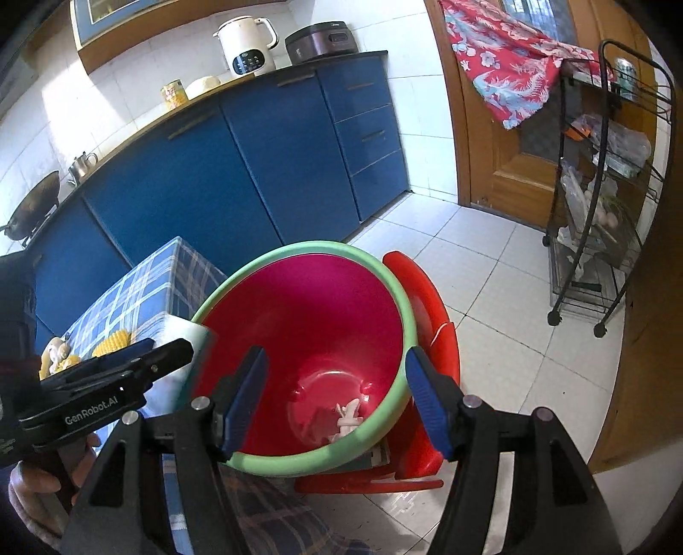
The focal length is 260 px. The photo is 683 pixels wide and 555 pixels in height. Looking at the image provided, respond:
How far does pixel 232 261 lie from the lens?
826mm

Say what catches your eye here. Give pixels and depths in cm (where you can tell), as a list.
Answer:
- black wire rack (594, 192)
- red stool (427, 299): 25.9 cm
- white crumpled wad (348, 416)

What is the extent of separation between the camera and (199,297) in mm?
394

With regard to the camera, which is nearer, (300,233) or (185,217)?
(185,217)

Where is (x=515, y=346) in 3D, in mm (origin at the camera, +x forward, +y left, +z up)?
(634, -520, -189)

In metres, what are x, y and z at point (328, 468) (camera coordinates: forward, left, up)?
(0.149, 0.008, -0.129)

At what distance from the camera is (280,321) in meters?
0.360

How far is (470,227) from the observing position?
1.030 meters

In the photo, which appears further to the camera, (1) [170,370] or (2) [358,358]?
(2) [358,358]

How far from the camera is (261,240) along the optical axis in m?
0.871

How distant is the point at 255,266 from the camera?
31.3 centimetres

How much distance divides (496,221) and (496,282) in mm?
379

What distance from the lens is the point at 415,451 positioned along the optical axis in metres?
0.191

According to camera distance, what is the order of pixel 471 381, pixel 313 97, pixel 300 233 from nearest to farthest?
pixel 471 381, pixel 313 97, pixel 300 233

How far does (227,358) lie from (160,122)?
0.644 metres

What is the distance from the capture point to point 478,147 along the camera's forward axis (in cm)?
87.6

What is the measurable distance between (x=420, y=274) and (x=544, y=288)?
0.770 meters

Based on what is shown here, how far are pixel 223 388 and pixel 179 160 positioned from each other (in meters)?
0.739
